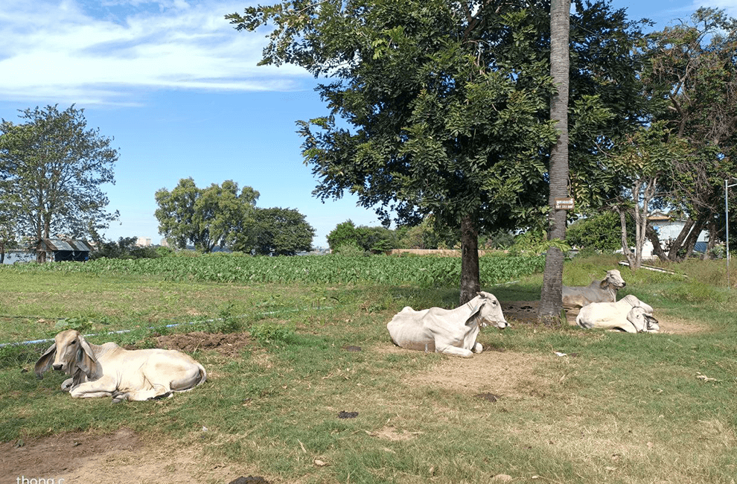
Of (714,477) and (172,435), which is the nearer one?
(714,477)

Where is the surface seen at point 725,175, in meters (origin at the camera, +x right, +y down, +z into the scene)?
(18.93, -3.53, 28.22)

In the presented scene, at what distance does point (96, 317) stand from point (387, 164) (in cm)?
733

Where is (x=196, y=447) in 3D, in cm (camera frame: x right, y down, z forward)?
(-167, 201, 519)

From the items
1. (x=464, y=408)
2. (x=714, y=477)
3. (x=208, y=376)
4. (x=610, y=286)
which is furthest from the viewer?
(x=610, y=286)

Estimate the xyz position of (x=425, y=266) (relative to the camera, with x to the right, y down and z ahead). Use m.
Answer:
(3.02, 1.32, 28.27)

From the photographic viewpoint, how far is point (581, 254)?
39.1 metres

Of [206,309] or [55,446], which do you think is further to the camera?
[206,309]

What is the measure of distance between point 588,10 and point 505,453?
38.1 feet

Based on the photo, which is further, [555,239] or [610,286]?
[610,286]

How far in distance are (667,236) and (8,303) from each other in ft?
237

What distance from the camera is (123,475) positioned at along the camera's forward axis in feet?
15.2

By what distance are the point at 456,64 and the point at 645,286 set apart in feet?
44.0

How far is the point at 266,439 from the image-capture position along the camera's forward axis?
5.28 m

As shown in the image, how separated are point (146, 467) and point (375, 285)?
55.7ft

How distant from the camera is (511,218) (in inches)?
496

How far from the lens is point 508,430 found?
5.53 m

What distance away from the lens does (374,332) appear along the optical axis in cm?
1087

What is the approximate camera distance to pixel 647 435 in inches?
211

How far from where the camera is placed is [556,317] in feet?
38.5

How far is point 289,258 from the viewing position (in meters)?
40.6

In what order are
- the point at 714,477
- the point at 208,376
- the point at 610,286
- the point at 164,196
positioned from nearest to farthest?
the point at 714,477
the point at 208,376
the point at 610,286
the point at 164,196

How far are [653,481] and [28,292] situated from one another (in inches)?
839
